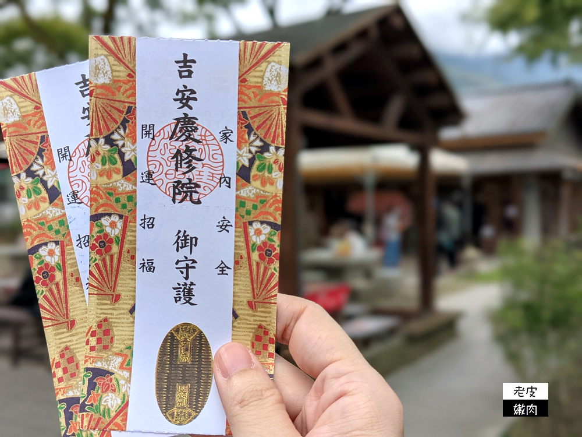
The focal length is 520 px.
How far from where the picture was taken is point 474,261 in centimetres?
1002

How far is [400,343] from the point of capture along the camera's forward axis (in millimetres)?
4844

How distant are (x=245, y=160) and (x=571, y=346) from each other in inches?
136

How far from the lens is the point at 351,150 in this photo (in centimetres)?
730

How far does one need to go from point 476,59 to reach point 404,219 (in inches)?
668

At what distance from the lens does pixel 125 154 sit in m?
0.74

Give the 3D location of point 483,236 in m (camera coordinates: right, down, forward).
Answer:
(4.14, 0.39, 11.21)

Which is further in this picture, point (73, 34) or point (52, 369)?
point (73, 34)

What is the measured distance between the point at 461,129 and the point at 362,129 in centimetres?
758

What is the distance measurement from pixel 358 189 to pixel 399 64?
7.65 m

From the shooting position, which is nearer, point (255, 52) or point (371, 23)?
point (255, 52)

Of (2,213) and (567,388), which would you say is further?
(2,213)

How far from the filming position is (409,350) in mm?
4996

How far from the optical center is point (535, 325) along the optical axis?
369 centimetres

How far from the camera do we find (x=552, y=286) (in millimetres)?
3682

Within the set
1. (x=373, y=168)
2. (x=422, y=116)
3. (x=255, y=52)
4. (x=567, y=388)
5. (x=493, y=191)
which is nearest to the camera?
(x=255, y=52)

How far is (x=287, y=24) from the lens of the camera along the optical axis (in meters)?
5.15

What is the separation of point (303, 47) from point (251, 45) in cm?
292

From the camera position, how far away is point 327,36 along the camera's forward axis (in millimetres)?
3734

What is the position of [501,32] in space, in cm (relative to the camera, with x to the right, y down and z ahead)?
(249, -219, 616)

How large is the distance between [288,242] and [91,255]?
9.12ft

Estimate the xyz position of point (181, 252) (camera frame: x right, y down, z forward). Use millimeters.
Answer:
(-158, 49, 750)

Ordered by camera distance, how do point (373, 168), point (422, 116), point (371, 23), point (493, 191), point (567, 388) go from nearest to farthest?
point (567, 388)
point (371, 23)
point (422, 116)
point (373, 168)
point (493, 191)
